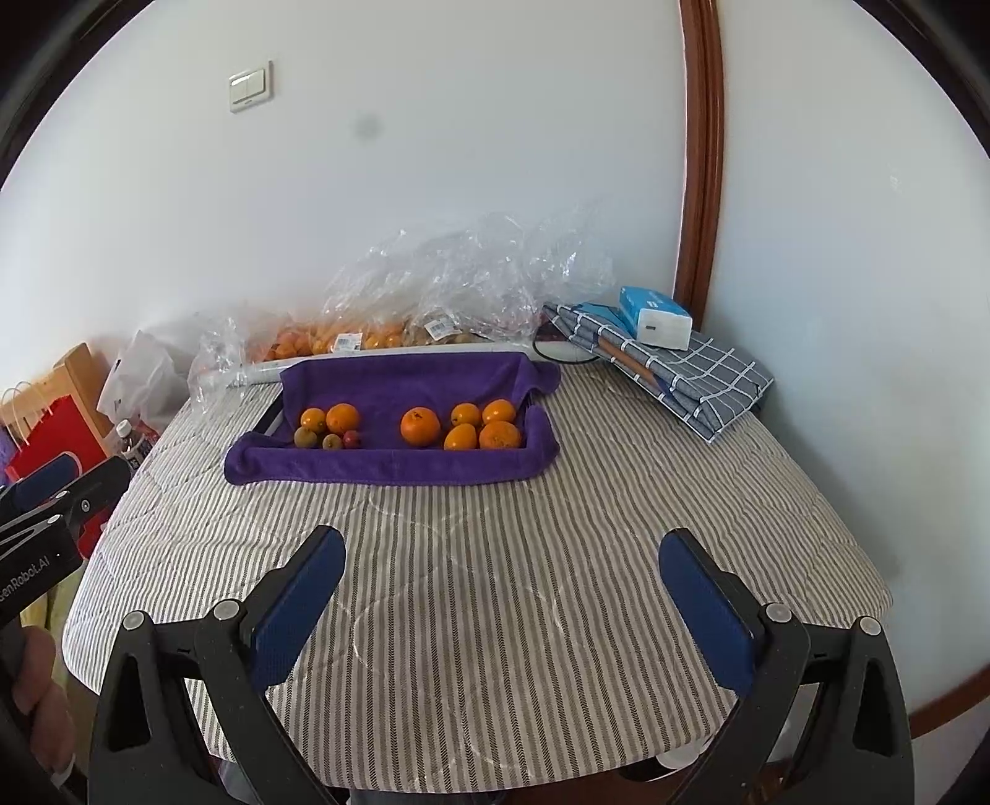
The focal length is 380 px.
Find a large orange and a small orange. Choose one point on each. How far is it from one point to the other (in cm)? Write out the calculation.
Large orange: pixel (341, 417), depth ~ 41.0 cm
Small orange: pixel (496, 434), depth ~ 37.3 cm
Offset across the image ~ 17.8 cm
Depth offset = 41.0 - 37.3 = 3.7 cm
Straight-line distance = sqrt(offset across the image**2 + depth offset**2) = sqrt(17.8**2 + 3.7**2) = 18.2 cm
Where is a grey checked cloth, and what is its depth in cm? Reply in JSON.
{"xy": [710, 398], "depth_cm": 40.9}
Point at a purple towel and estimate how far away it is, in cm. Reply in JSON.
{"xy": [383, 387], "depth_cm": 50.5}
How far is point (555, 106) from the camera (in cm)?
47.6
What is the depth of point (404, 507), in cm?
34.4
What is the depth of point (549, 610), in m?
0.26
